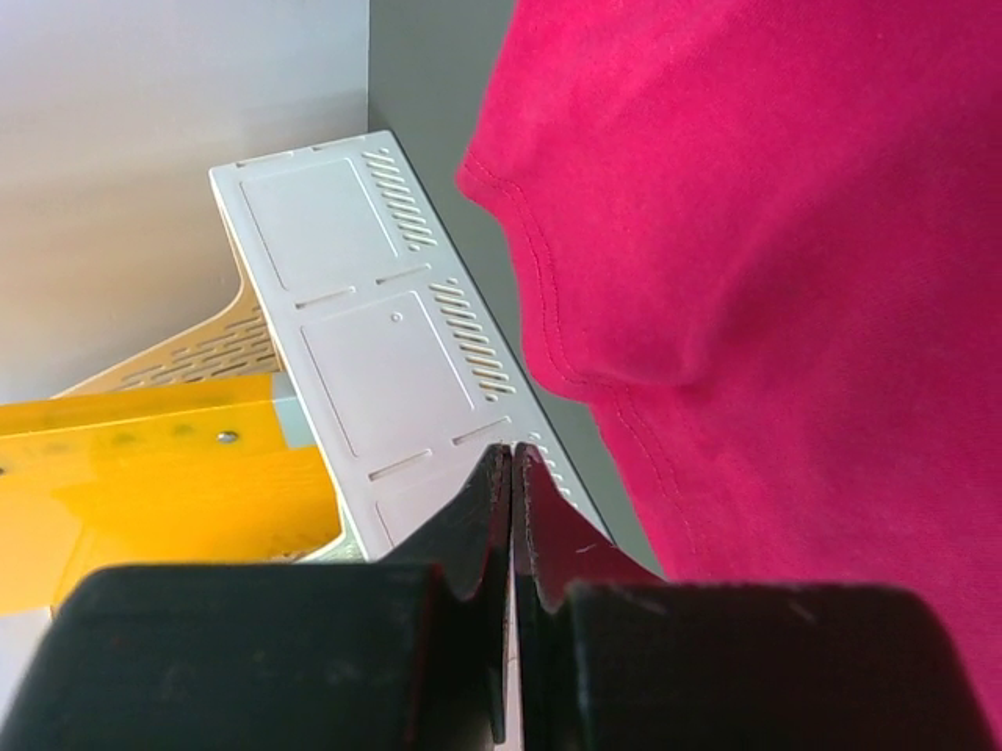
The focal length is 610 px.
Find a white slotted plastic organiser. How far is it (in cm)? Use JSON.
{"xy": [409, 379], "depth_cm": 25.5}
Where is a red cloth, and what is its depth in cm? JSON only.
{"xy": [742, 194], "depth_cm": 12.5}
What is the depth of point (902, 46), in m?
0.089
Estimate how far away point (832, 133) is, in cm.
10.3
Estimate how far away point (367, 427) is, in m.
0.242
